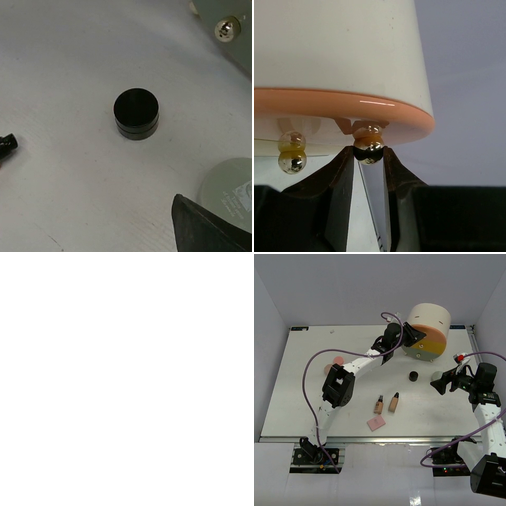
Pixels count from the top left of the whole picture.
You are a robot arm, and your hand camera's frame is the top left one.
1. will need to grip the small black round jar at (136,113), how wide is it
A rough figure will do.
0.04 metres.
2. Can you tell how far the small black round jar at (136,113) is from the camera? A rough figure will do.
0.32 metres.
